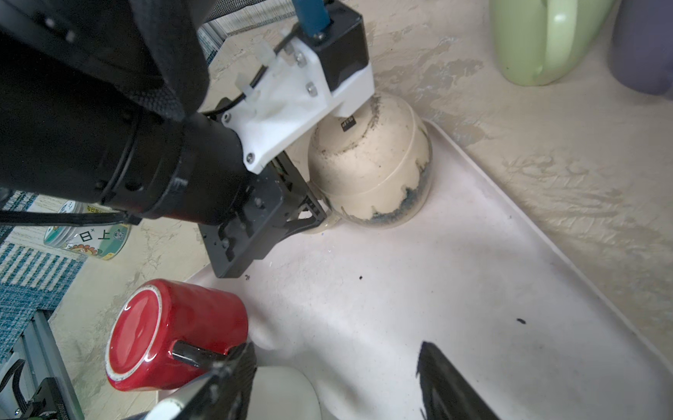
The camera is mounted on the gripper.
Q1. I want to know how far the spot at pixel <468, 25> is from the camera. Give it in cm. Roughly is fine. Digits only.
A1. 30

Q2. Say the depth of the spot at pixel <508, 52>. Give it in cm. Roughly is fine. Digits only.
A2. 22

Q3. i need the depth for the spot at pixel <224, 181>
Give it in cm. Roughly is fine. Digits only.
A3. 14

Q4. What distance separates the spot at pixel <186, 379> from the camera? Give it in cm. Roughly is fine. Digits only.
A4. 22

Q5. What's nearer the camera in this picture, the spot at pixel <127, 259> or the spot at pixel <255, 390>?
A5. spot at pixel <255, 390>

